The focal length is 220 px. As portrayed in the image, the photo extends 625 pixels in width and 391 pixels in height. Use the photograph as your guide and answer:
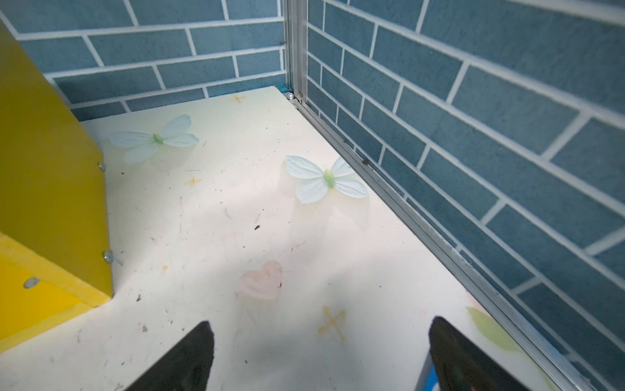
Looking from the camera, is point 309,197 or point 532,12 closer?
point 532,12

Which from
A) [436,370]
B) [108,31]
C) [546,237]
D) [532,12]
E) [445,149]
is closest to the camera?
[436,370]

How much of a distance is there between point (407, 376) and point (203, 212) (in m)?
0.223

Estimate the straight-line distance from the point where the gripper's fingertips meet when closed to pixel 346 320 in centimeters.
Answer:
9.3

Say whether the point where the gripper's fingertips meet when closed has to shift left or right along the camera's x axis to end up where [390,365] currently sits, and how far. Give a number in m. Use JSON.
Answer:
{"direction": "right", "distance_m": 0.053}

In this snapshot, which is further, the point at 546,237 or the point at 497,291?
the point at 497,291

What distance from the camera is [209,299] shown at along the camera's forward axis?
17.8cm

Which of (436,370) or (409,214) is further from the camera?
(409,214)

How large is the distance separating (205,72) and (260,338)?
412 mm

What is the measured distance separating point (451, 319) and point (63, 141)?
1.208 ft

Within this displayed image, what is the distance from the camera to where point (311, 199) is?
25.2 cm

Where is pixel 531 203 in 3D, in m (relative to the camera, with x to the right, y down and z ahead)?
(0.188, -0.001, 0.193)

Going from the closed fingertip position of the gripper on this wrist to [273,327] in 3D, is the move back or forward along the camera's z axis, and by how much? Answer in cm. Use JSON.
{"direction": "forward", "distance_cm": 7.5}

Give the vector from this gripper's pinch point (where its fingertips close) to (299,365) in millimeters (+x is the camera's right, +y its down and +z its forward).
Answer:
(-12, 56, 61)

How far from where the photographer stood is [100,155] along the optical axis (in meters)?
0.265

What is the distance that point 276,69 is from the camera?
1.489ft

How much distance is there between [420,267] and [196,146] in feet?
0.999

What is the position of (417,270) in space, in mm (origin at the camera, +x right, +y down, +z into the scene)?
(94, 58, 208)

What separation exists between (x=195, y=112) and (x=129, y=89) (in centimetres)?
10.6

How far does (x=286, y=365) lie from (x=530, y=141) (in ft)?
0.824

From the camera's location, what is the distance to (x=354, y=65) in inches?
12.87

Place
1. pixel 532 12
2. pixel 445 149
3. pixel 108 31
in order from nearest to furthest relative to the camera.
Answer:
pixel 532 12 → pixel 445 149 → pixel 108 31

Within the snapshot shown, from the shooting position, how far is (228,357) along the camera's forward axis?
155mm

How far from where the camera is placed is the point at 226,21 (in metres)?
0.359

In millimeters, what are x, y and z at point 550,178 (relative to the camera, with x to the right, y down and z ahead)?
(187, -20, 176)

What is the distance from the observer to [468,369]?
2.69 inches

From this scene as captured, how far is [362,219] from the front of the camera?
0.240 meters
